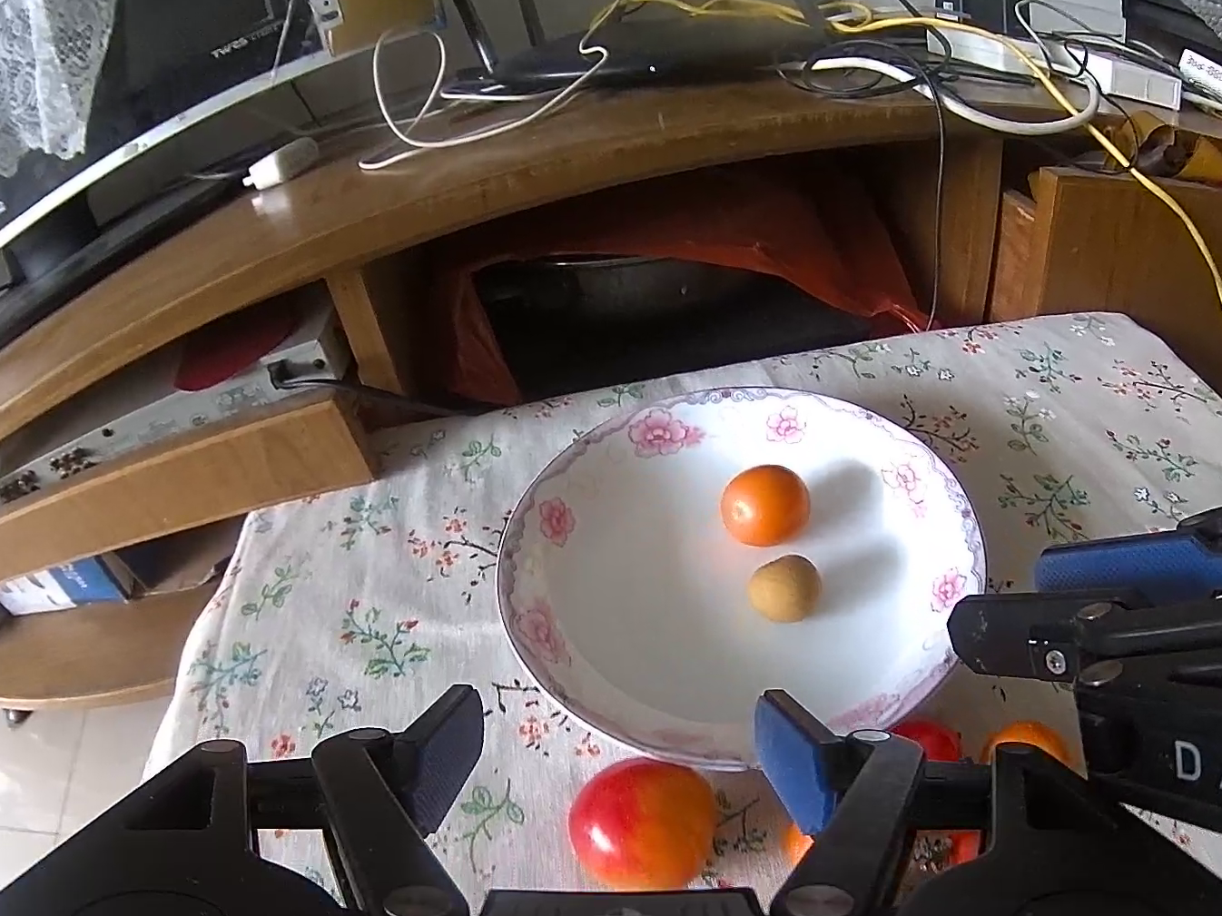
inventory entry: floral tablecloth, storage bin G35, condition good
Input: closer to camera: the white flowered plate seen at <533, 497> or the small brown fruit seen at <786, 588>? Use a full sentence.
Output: Out of the white flowered plate seen at <533, 497> and the small brown fruit seen at <786, 588>, closest to the camera is the small brown fruit.
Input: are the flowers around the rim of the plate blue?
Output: no, they're pink
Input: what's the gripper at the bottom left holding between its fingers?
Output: nothing, it's empty
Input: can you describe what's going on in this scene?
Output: a plate with a couple of small round items on it sits on a floral tablecloth, with more fruit-like things lying beside it. behind it is a curved wooden desk with a screen and lots of loose cables on top. black gripper parts with blue pads show along the bottom and right.
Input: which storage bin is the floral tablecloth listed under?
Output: it's listed under storage bin G35.
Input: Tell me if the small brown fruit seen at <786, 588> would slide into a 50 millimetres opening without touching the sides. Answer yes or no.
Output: Yes
